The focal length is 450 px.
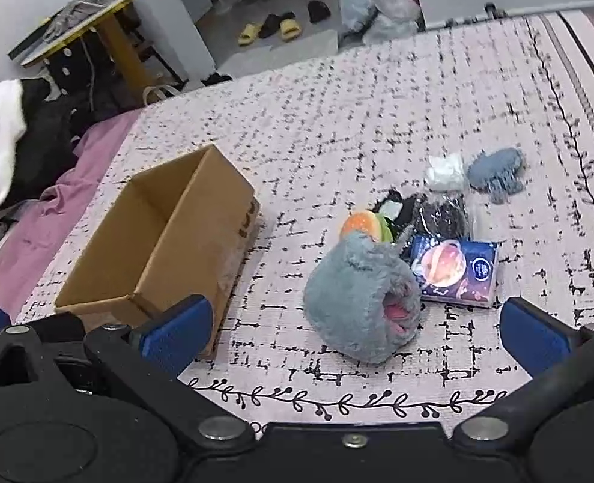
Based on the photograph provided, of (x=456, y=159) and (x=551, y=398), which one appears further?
(x=456, y=159)

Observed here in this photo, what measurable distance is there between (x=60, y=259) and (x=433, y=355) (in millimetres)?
628

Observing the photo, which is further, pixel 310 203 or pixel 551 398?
pixel 310 203

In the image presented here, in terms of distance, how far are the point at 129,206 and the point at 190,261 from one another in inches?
7.28

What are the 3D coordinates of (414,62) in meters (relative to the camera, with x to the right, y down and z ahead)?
(0.175, -0.269, 0.623)

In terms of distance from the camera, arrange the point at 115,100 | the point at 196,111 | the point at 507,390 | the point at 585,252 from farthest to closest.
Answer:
the point at 115,100 → the point at 196,111 → the point at 585,252 → the point at 507,390

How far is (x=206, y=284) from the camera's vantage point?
0.398 metres

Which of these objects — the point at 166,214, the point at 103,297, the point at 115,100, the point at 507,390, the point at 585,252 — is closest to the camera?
the point at 507,390

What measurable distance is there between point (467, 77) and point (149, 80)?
3.557 feet

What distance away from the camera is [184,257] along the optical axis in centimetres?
38.2

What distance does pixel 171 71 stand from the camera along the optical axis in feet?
6.423

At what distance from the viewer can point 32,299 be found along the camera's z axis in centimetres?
64.7

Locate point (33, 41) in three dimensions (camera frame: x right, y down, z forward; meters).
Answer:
(-1.146, -0.791, 1.520)

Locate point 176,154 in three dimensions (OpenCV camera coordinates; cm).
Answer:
(-21.0, -14.4, 74.3)

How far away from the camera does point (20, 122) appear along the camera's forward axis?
0.850 metres

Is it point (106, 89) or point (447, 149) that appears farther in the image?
point (106, 89)

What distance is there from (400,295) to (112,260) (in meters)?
0.328

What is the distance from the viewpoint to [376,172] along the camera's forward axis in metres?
0.504

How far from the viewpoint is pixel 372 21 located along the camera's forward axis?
168.4cm

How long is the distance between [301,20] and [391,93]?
1.911 meters

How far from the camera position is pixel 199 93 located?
89.2 centimetres

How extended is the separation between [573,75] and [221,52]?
2221 mm

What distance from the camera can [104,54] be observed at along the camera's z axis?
1536 millimetres
